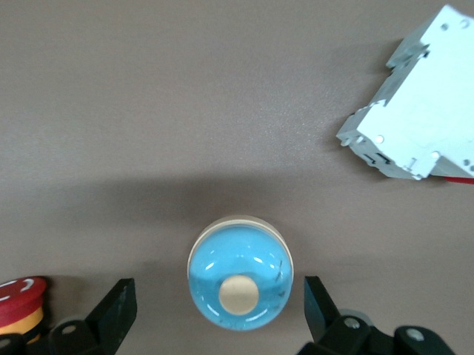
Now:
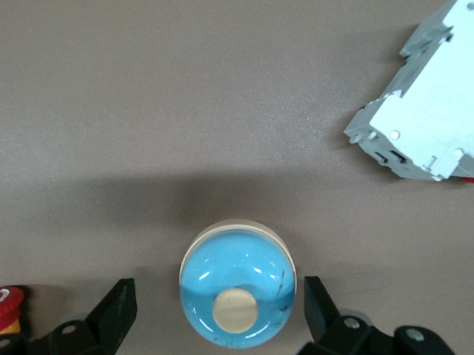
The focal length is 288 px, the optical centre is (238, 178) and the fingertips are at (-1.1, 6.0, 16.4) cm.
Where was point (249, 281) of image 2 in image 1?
[251, 269]
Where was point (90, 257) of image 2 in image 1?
[105, 250]
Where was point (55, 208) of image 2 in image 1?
[74, 206]
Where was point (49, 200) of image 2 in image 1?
[68, 198]
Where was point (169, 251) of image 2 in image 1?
[178, 243]
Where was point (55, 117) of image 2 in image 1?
[73, 122]
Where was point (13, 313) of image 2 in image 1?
[37, 301]
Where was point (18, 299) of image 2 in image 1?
[41, 288]
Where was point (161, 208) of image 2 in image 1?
[170, 205]
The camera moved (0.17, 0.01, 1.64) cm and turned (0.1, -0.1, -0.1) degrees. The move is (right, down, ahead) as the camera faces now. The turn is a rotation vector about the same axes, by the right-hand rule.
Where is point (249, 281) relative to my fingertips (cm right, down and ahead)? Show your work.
Same point in image 1: (251, 269)
Lens distortion: small
Without the rotation = (251, 269) rotated by (-0.1, 0.1, 0.1) degrees = (251, 270)
Disparity in y = 270 - 281 = -11 px
Pixels from centre = 270 - 178 = 92 px
Depth = (focal length * move down - pixels from centre * move ahead) / disparity = (288 * 0.01 - 92 * 1.64) / (-11) = (2.88 - 150.88) / (-11) = -148 / (-11) = 13.5 cm
Right of the camera = (x - centre x) * depth / focal length = (249 - 238) * 13.5 / 288 = 0.5 cm
Down from the camera = (y - centre y) * depth / focal length = (281 - 178) * 13.5 / 288 = 4.8 cm
From the fingertips = (right, down, depth) - fingertips = (0.5, 4.8, 13.5) - (-1.1, 6.0, 16.4) = (1.6, -1.2, -2.9) cm
Between the fingers? maybe
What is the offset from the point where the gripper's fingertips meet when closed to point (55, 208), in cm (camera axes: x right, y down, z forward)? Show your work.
Same point in image 1: (74, 206)
Lens distortion: small
Without the rotation = (74, 206) rotated by (-0.1, 0.1, 0.1) degrees = (75, 206)
Disparity in x = 75 - 55 = 20 px
Pixels from centre = 75 - 238 = -163 px
Depth = (focal length * move right - pixels from centre * move ahead) / disparity = (288 * 0.17 - (-163) * 1.64) / 20 = (48.96 - (-267.32)) / 20 = 316.28 / 20 = 15.8 cm
Right of the camera: about -10.2 cm
Down from the camera: about 1.7 cm
From the fingertips = (right, down, depth) - fingertips = (-10.2, 1.7, 15.8) - (-1.1, 6.0, 16.4) = (-9.1, -4.3, -0.6) cm
Between the fingers? no
